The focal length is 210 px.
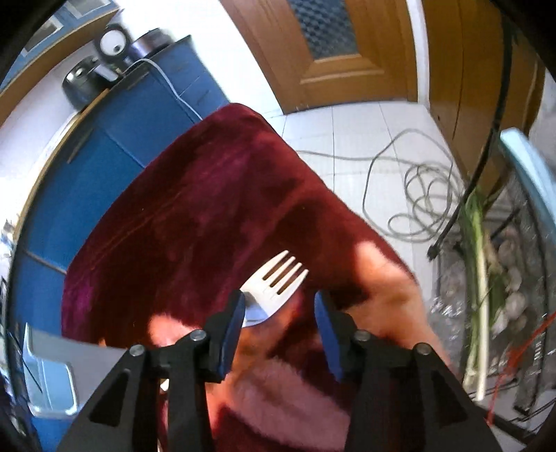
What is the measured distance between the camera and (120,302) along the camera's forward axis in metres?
0.181

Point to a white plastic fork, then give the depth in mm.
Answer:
(275, 282), 131 mm

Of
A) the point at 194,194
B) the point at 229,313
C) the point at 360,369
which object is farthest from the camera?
the point at 194,194

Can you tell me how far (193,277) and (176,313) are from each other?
0.034 metres

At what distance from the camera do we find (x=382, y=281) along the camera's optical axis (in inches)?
4.56

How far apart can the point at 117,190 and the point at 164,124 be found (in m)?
0.364

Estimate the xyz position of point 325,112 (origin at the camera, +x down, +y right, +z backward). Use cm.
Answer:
(-75.3, 27.6, -106.5)

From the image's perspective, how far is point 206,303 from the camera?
0.147m

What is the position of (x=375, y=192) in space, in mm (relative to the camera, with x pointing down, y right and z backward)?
(-195, 383, -771)

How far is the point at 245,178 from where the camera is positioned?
17.1cm

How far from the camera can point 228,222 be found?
0.161 meters

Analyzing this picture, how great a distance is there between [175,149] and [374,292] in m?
0.312

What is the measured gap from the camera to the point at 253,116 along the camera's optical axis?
0.230 meters

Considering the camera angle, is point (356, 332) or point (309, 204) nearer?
point (356, 332)

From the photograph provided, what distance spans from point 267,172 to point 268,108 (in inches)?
50.60

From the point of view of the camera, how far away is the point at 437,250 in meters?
0.580

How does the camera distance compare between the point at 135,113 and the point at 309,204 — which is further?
the point at 135,113

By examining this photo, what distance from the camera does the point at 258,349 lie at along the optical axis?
12.8cm
